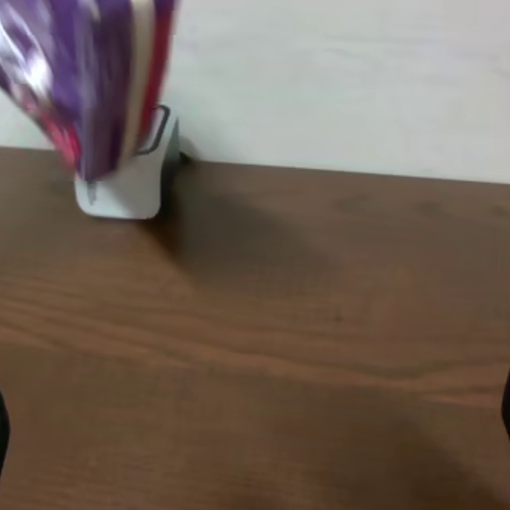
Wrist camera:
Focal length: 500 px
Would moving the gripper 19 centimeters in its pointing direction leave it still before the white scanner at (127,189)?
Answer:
Yes
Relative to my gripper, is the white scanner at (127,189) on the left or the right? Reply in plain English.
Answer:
From the hand's current position, the white scanner at (127,189) is to the left.
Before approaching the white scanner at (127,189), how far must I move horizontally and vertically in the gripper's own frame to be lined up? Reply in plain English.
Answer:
To line the gripper up with the white scanner at (127,189) in its own frame, it should move 11.3 centimeters left and 8.7 centimeters down.
